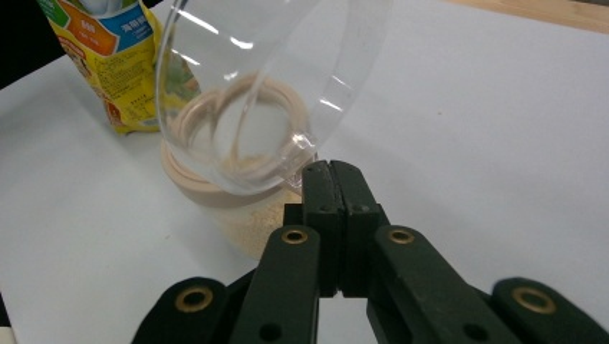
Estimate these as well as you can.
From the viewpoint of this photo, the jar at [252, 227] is 0.168 m away.
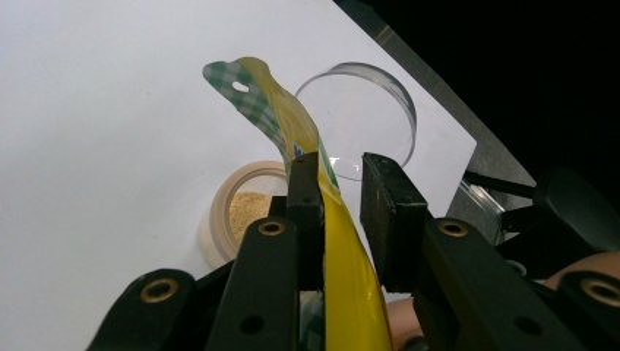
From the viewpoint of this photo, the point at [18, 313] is 0.215 m away.
